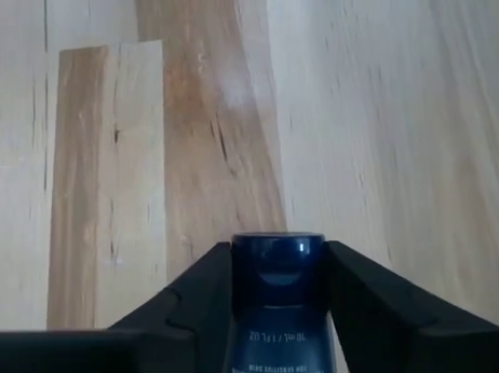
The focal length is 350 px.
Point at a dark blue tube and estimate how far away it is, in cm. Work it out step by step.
Location: (280, 349)
Edges: (233, 310), (326, 310)
Size in pixels = 326 - 233 = 93 px
True size ≈ 2.5 cm
Depth = focal length · true size / size in pixels = 350 · 2.5 / 93 = 9.4 cm
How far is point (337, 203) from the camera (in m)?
0.12
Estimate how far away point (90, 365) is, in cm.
3.5
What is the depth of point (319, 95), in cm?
13.0
